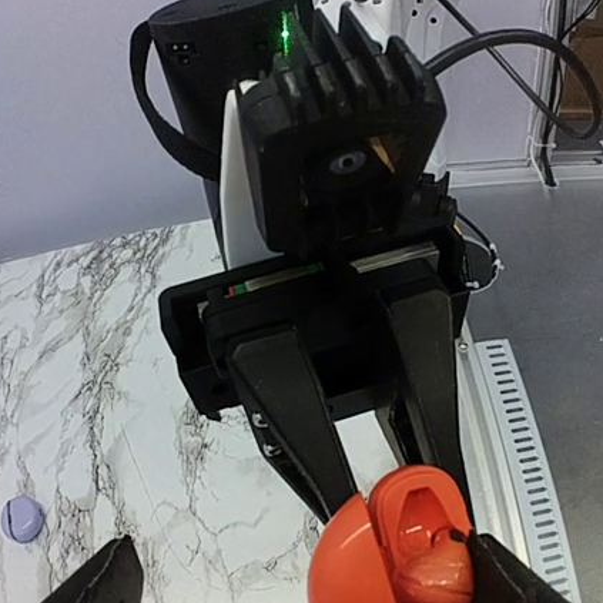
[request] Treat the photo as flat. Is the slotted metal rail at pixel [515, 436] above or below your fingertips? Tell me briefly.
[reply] The slotted metal rail at pixel [515, 436] appears above the fingertips in the photo.
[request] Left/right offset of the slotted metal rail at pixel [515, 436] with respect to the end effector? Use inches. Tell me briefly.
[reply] Approximately 8.1 inches right.
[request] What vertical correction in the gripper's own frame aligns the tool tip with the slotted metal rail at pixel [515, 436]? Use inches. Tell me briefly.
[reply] Move 7.4 inches down.
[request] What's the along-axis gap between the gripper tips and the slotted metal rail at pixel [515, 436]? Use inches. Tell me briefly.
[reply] I'd say 10.4 inches.
